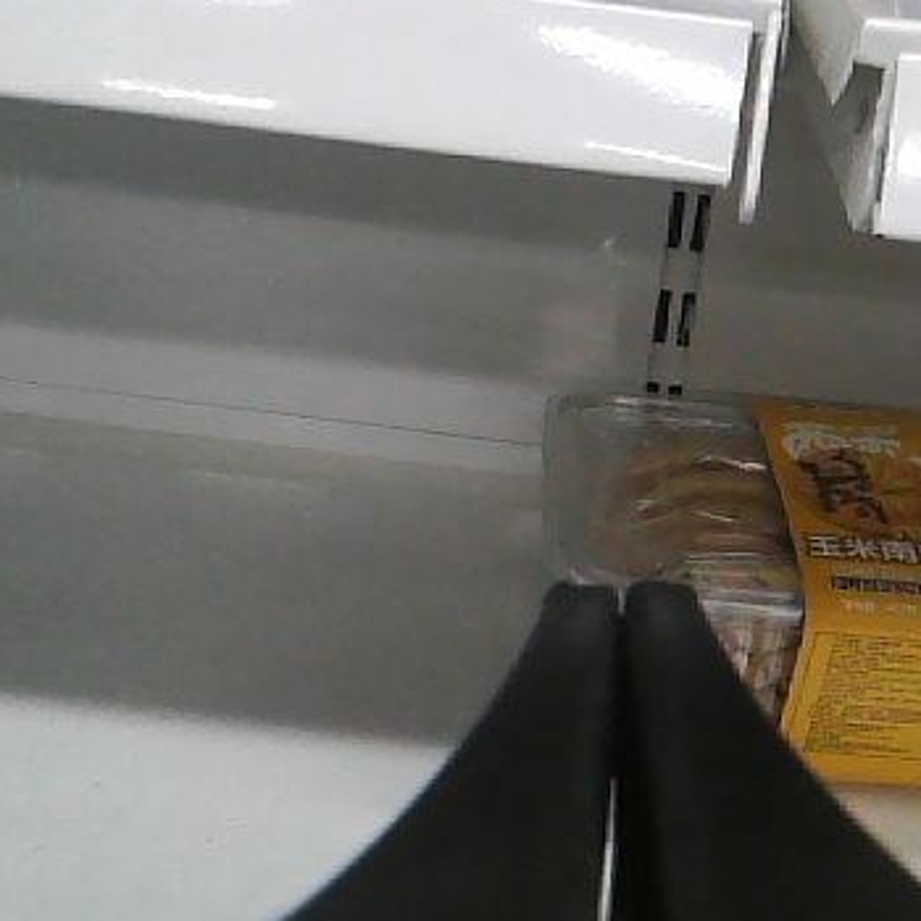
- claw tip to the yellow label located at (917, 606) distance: 324 mm
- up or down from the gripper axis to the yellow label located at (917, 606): down
